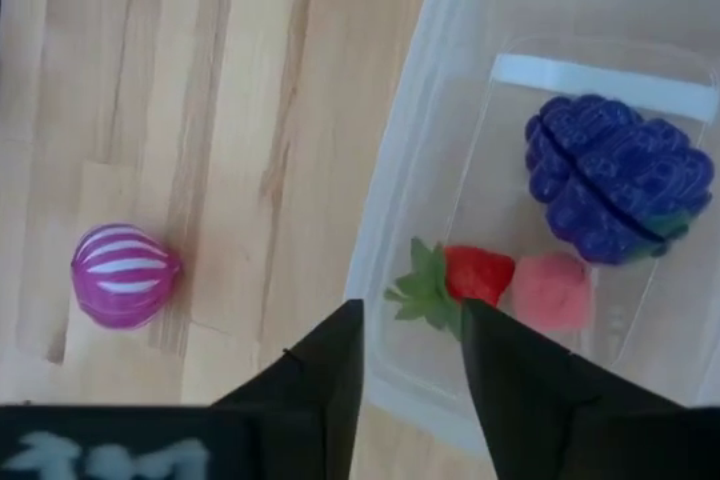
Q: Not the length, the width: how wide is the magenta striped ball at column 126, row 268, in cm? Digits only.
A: 4.7
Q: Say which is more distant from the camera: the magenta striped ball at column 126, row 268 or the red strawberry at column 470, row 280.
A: magenta striped ball
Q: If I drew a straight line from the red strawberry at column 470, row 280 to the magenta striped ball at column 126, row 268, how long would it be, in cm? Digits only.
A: 15.6
